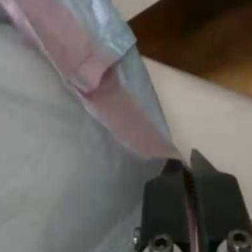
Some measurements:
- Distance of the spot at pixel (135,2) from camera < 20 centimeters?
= no
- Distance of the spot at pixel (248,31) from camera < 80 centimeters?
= yes
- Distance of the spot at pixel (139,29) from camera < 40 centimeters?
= no
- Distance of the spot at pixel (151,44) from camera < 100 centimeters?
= yes
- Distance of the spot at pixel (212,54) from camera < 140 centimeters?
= yes
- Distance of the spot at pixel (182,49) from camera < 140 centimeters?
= yes
